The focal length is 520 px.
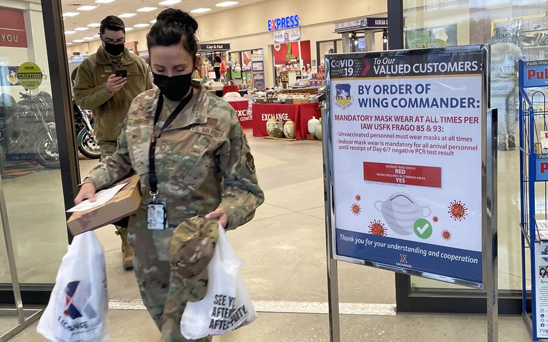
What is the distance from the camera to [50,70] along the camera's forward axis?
2.97 m

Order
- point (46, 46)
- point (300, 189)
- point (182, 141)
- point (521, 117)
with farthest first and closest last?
point (300, 189)
point (46, 46)
point (521, 117)
point (182, 141)

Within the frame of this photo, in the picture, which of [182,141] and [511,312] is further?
[511,312]

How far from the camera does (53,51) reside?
2.96 m

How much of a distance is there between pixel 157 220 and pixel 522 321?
6.51 ft

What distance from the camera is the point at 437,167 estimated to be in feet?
5.53

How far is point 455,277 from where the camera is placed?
5.59ft

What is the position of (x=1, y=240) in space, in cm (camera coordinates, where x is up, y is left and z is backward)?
(-43, 169, -323)

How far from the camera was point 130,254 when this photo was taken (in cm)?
365

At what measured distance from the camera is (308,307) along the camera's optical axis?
292 cm

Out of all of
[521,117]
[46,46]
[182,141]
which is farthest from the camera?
[46,46]

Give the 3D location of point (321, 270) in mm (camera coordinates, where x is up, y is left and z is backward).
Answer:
(-662, -314, -3469)

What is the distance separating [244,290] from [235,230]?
9.58 feet

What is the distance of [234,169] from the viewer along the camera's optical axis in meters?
1.60

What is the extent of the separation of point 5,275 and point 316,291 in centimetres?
193

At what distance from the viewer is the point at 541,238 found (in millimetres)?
2289

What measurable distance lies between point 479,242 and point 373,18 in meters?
8.78

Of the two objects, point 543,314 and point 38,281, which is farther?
point 38,281

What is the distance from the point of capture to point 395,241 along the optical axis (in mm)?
1801

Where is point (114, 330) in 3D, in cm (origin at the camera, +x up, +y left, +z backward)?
(-85, 85, -278)

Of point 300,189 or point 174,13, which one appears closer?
point 174,13

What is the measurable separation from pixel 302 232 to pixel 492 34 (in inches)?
88.5

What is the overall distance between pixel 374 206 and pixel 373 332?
3.38 ft
